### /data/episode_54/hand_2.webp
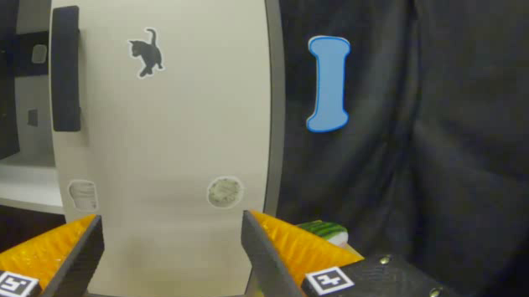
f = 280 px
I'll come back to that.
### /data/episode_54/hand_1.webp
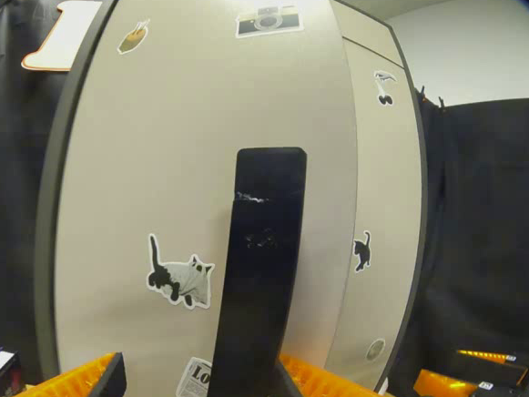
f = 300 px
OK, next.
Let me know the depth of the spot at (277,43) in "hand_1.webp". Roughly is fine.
6 inches.
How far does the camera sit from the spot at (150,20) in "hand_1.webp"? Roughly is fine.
8 inches.
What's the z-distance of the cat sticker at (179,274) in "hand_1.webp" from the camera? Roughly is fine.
6 inches.
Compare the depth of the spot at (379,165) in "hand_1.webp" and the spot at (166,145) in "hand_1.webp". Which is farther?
The spot at (379,165) in "hand_1.webp".
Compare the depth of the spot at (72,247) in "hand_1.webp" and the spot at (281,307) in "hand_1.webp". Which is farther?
The spot at (72,247) in "hand_1.webp".
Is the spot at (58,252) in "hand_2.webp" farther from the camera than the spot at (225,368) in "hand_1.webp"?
No.
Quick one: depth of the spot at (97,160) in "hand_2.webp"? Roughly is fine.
10 inches.
